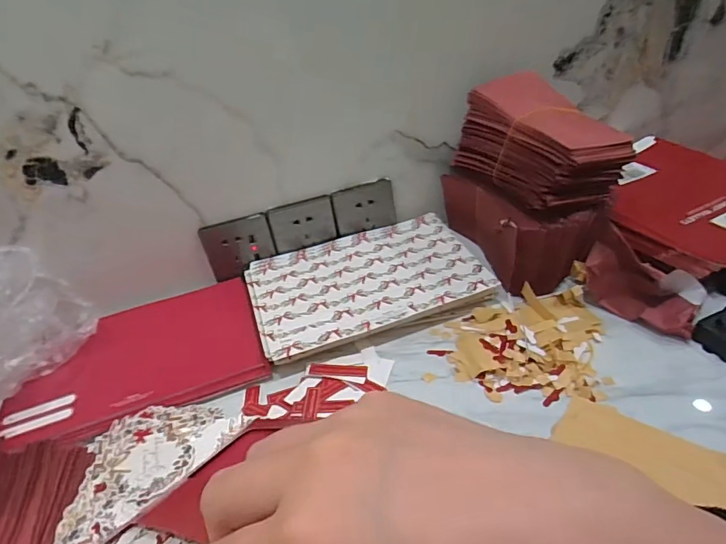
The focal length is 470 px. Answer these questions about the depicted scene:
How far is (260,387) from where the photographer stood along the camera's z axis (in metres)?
0.491

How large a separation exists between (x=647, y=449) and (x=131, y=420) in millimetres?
462

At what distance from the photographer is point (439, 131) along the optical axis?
2.074 feet

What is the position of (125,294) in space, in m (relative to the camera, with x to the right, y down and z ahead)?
(-0.285, 0.027, 0.580)

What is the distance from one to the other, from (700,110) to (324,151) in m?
0.652

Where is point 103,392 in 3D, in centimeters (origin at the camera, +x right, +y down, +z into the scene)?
(-30.5, 14.3, 57.0)

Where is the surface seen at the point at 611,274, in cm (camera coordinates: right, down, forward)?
(28.1, 0.3, 52.2)

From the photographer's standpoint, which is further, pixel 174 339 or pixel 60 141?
pixel 174 339

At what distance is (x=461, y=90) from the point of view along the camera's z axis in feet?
2.026

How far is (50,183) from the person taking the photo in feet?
1.712

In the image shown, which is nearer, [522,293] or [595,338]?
[595,338]

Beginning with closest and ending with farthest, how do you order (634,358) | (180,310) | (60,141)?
(634,358) < (60,141) < (180,310)

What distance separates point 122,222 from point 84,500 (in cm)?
29.8

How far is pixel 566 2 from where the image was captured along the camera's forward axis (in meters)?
0.592

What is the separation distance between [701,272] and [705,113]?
46.1 cm

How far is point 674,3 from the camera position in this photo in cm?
64.1

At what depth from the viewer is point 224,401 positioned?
0.479 metres

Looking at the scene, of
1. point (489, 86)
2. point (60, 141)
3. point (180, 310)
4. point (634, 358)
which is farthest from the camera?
point (180, 310)

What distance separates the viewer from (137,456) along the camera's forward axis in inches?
16.38

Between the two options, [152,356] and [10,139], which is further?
[152,356]

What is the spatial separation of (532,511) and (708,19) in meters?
0.837

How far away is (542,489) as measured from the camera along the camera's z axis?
0.145m

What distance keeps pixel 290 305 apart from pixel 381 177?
0.692ft
